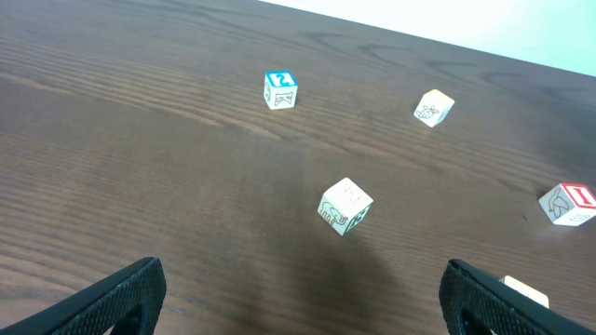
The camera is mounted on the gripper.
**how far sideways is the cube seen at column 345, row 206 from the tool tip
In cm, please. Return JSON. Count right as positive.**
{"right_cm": 3.5}

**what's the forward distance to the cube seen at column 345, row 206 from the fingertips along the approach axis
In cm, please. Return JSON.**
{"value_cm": 12.7}

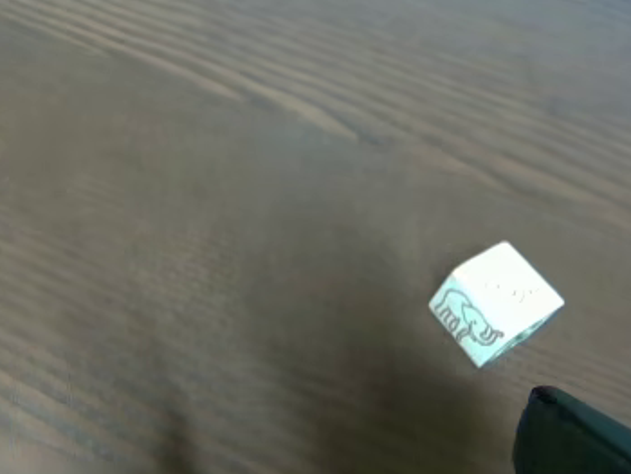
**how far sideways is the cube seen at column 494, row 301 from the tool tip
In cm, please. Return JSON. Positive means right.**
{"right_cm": 8.9}

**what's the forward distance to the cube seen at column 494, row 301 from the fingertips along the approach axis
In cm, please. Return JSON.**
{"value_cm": 9.9}

